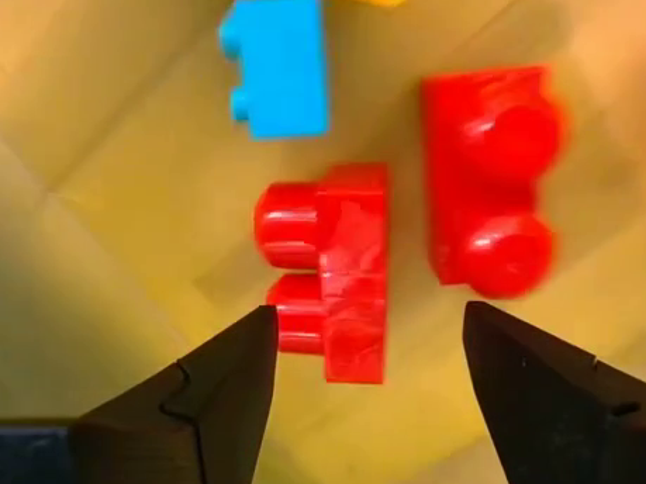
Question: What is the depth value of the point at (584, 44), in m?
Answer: ~0.134 m

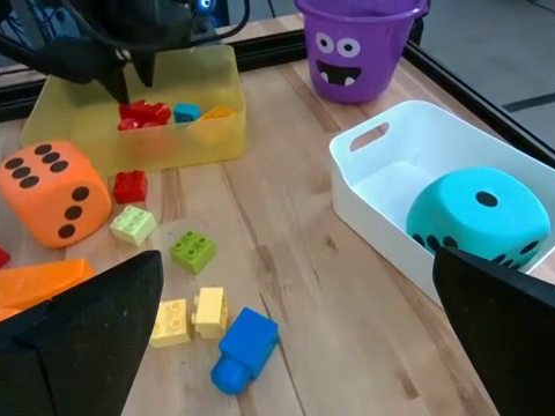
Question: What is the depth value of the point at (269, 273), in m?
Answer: ~0.360 m

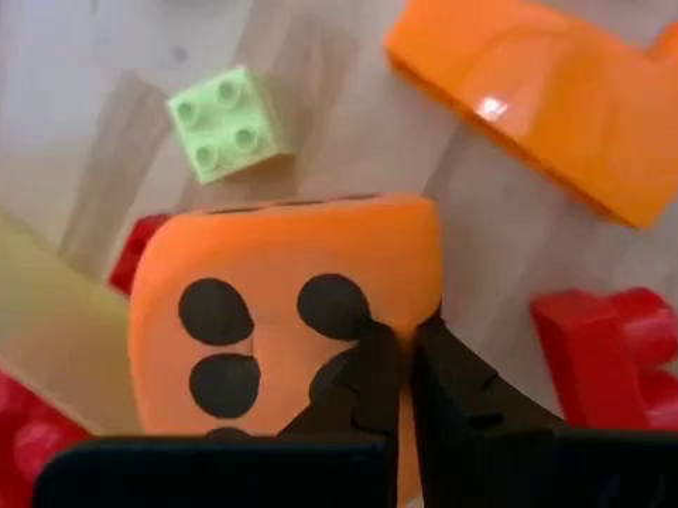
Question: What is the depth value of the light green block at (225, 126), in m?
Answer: ~0.156 m

